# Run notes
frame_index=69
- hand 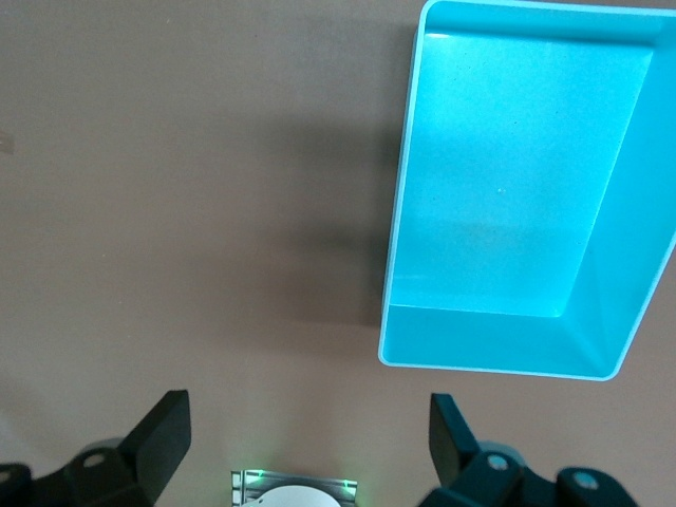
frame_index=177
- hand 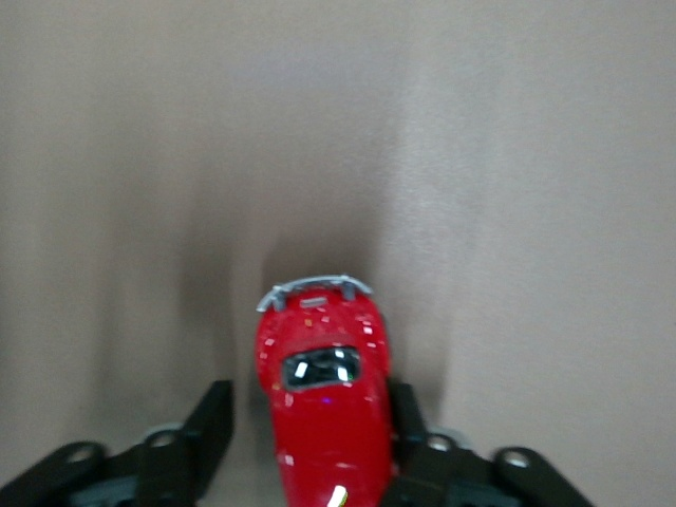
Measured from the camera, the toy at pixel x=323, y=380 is 5 inches away.
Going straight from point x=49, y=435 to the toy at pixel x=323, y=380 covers 5 inches.
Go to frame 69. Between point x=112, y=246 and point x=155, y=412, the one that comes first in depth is point x=155, y=412.
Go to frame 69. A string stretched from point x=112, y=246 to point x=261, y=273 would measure 7 inches.
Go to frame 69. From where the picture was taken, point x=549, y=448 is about 23 inches away.
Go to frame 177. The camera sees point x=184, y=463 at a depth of 4 inches.
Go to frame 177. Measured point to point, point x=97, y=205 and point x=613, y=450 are 9 inches apart.
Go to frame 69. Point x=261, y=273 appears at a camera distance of 19 inches.
